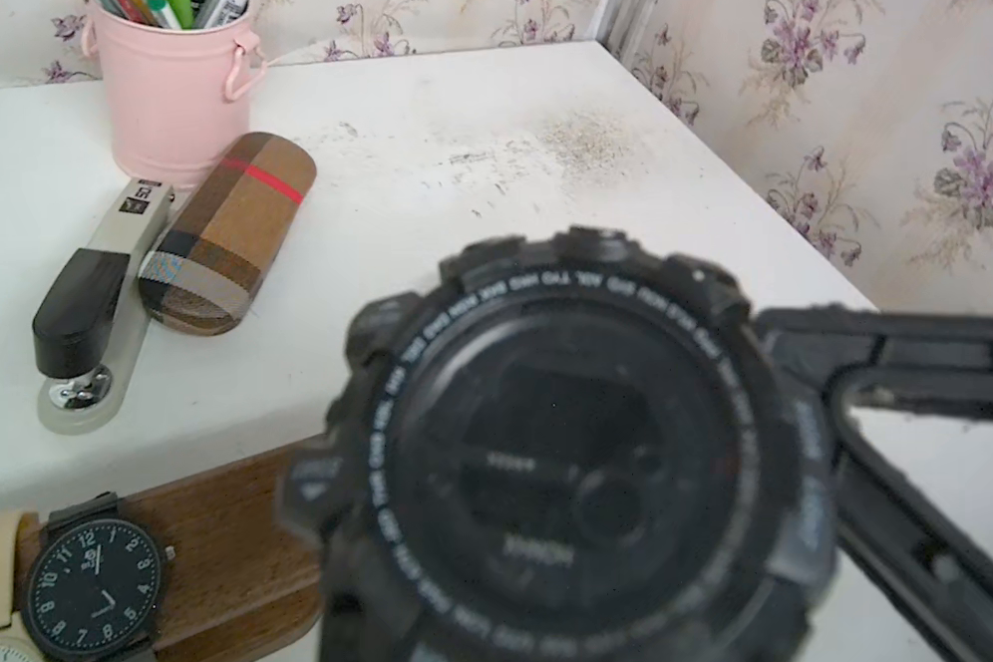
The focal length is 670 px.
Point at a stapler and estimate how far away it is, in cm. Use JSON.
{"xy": [90, 322], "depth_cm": 31.6}
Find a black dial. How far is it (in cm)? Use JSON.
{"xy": [96, 575], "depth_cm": 21.8}
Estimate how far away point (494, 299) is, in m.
0.07
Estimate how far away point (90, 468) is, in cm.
32.9
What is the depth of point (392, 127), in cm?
58.1
